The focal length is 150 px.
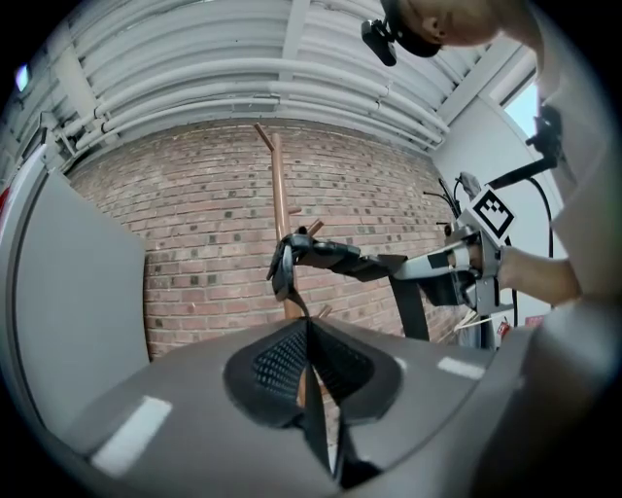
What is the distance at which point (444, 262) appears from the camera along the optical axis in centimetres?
13.5

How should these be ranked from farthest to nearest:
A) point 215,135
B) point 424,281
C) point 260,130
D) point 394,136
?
point 394,136 → point 215,135 → point 260,130 → point 424,281

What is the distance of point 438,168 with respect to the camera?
1.428 metres

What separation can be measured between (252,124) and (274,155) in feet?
2.870

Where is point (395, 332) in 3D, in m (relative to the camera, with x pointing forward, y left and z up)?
(0.643, -0.440, -0.440)

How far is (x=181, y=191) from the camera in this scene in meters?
0.592

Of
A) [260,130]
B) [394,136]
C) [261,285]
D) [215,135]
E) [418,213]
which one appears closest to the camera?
[260,130]

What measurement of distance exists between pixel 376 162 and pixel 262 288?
1.196 meters

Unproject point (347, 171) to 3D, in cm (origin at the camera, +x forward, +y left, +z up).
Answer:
(88.5, -24.0, 50.6)

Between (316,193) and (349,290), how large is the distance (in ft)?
1.746

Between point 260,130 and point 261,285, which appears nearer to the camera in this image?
point 260,130

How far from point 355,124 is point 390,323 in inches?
64.67

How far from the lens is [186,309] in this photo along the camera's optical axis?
1.524 feet

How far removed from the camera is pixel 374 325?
2.070 feet

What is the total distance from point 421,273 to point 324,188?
744 millimetres

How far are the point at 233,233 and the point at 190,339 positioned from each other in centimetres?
48.8

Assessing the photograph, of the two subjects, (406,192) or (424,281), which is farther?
(406,192)

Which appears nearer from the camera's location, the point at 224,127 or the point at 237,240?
the point at 237,240

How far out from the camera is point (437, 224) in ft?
2.961

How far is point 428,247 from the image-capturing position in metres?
0.876

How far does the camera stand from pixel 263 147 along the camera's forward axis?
79.6cm

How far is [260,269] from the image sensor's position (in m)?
0.589

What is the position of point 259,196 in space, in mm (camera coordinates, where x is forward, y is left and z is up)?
(684, 254, 256)
